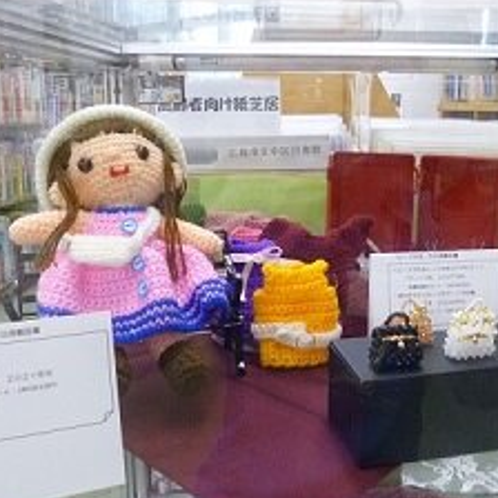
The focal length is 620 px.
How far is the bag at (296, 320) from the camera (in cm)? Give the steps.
Opposite edges: (293, 259), (293, 368)
Actual size ~ 11.1 cm
Size in pixels = 368 - 259 = 109 px
Depth = focal length * actual size / size in pixels = 620 * 11.1 / 109 = 63.1 cm
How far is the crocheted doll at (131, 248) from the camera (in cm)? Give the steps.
Opposite edges: (76, 110), (184, 392)
Actual size ~ 28.3 cm
Size in pixels = sqrt((184 - 76)**2 + (392 - 110)**2) = 302 px
Depth = focal length * actual size / size in pixels = 620 * 28.3 / 302 = 58.1 cm
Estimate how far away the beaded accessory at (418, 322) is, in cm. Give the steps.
Opposite edges: (412, 299), (431, 343)
Actual size ~ 3.9 cm
Size in pixels = sqrt((431 - 412)**2 + (343 - 299)**2) = 48 px
Depth = focal length * actual size / size in pixels = 620 * 3.9 / 48 = 50.4 cm
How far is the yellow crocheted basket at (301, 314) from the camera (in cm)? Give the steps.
Opposite edges: (293, 259), (293, 368)
Actual size ~ 11.1 cm
Size in pixels = 368 - 259 = 109 px
Depth = focal length * actual size / size in pixels = 620 * 11.1 / 109 = 63.1 cm
